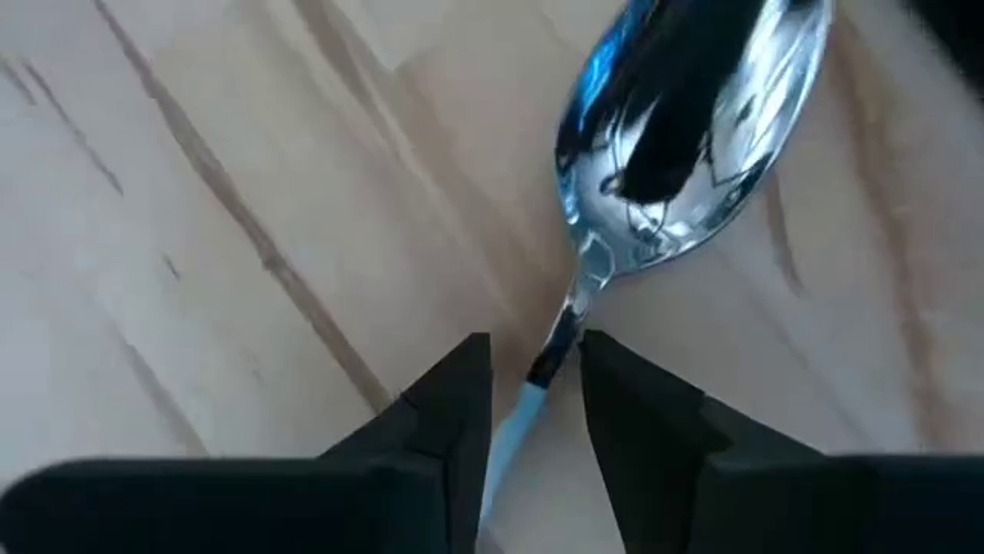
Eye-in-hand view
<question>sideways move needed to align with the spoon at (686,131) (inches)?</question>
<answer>right by 1.1 inches</answer>
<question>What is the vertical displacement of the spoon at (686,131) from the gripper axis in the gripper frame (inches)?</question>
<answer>up by 1.9 inches</answer>
